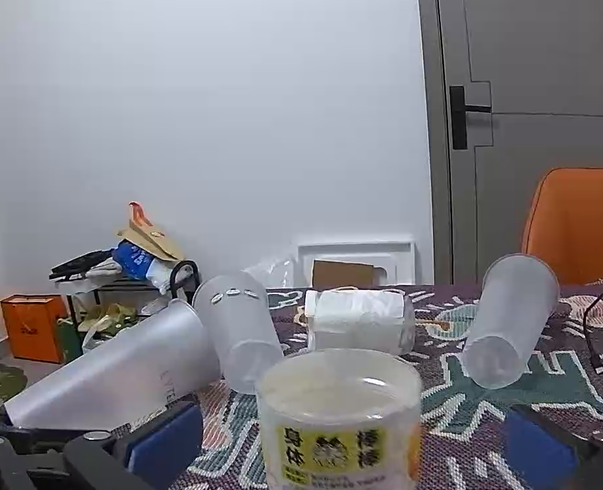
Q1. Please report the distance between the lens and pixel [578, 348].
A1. About 42.1 centimeters

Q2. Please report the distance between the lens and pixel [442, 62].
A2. About 164.9 centimeters

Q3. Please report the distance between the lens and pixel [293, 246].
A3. About 195.9 centimeters

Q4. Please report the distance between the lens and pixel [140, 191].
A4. About 206.3 centimeters

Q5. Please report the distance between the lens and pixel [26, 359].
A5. About 233.6 centimeters

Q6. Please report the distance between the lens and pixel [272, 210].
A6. About 194.9 centimeters

